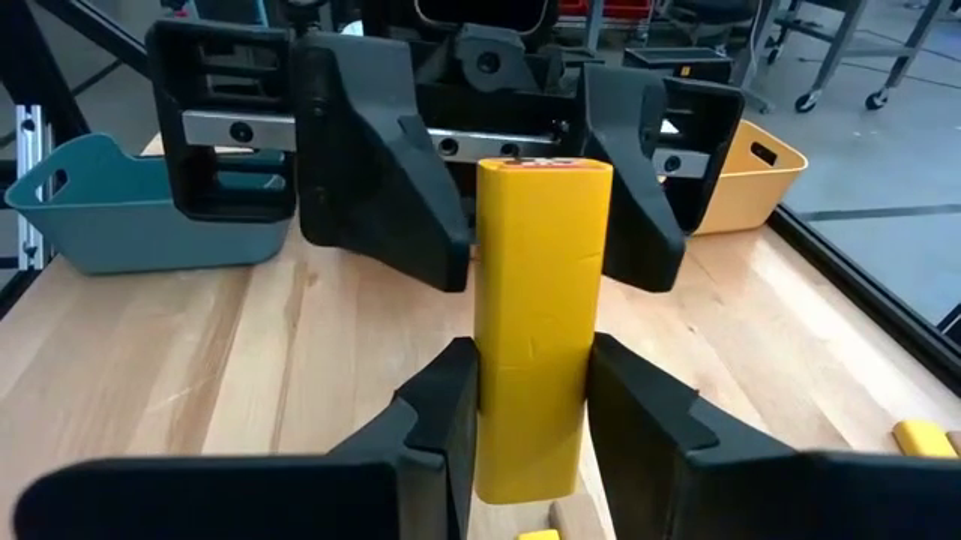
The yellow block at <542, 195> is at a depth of 8.5 centimeters.
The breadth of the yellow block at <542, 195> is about 2.3 centimeters.
